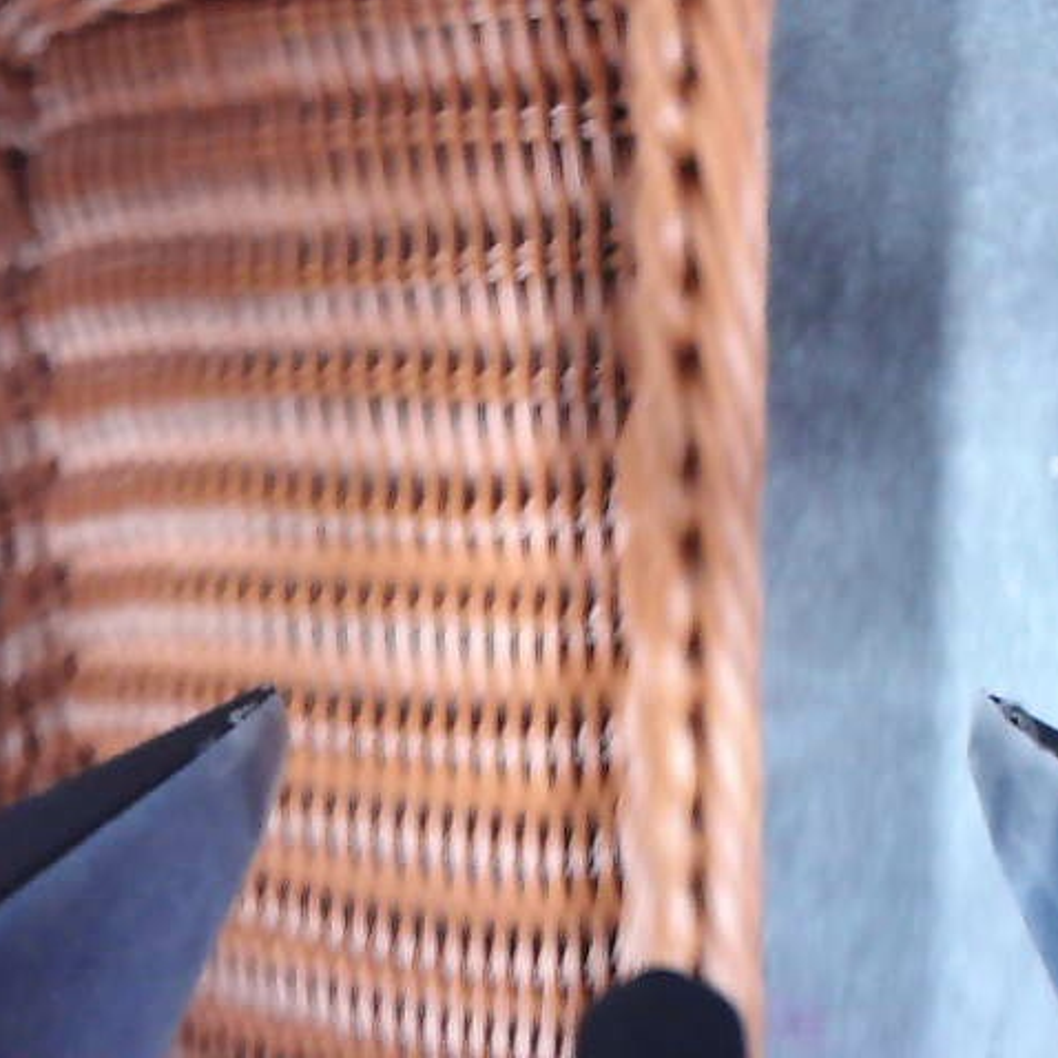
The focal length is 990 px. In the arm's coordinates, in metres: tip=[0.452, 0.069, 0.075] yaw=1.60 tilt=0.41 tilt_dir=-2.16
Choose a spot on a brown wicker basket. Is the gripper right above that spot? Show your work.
Brown wicker basket: pixel (348, 306)
Spot straight below the gripper: (737, 632)
Error right in the picture ≈ -0.071 m
Error up in the picture ≈ 0.058 m
Picture right, in the arm's axes = (cos(yaw), sin(yaw)) = (cos(1.60), sin(1.60)) = (-0.029, 1.000)
Picture up, in the arm's axes = (-sin(yaw), cos(yaw)) = (-1.000, -0.029)
Move = error right × picture right + error up × picture up = -0.071 × (-0.029, 1.000) + 0.058 × (-1.000, -0.029) = (-0.056, -0.073) m
Goal = tip + move = (0.452, 0.069) + (-0.056, -0.073) = (0.396, -0.004) m
Length of the move = √((-0.056)² + (-0.073)²) = 0.092 m
Lined up (within 0.02 m)? 0.092 ≥ 0.02, so no
